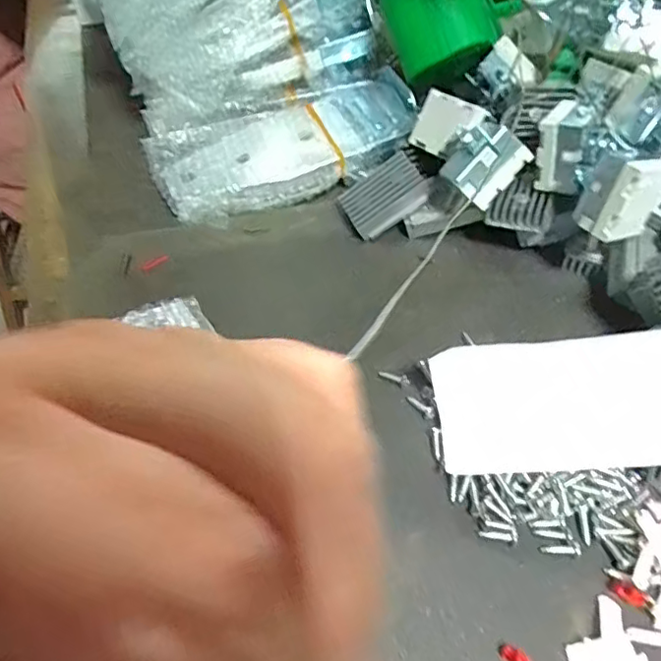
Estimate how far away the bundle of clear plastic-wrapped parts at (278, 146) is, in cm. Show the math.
Edges: (156, 189), (416, 115)
True size: about 16.5 cm
Size in the image = sqrt((416 - 156)^2 + (189 - 115)^2) = 270 px
Focal length: about 580 px
Distance from the camera = focal length * true size / size in the image = 580 * 16.5 / 270 = 35.4 cm
